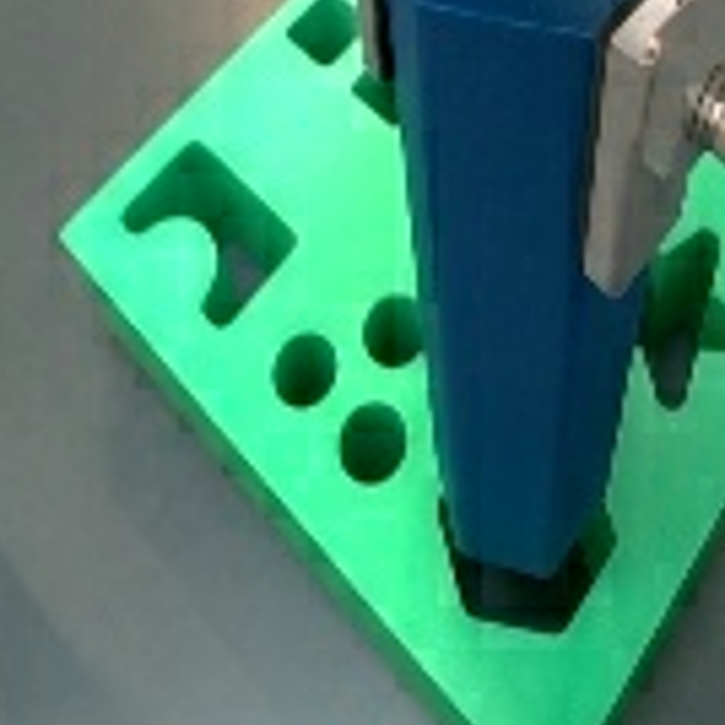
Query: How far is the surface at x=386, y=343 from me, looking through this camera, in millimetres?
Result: Approximately 310 mm.
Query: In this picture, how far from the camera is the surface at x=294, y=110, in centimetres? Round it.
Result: 33 cm, roughly.
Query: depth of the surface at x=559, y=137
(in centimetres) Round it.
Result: I'd estimate 12 cm.
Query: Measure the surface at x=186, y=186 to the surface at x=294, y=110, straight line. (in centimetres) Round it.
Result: Somewhere around 5 cm.
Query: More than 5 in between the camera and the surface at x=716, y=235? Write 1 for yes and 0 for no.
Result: 1
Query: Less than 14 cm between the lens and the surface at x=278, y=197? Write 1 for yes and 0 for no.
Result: 0
